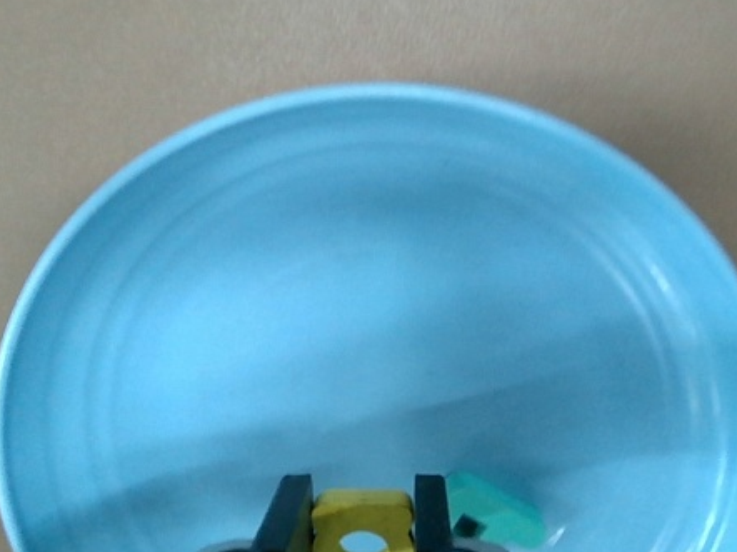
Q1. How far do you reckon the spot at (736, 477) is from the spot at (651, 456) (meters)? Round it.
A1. 0.02 meters

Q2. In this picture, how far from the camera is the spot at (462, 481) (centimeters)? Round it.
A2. 18 centimeters

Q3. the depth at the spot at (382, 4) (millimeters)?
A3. 155 millimeters

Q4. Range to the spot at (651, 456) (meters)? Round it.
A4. 0.17 meters

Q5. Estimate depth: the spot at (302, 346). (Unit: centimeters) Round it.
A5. 17 centimeters

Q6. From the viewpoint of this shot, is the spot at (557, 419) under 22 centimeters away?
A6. yes

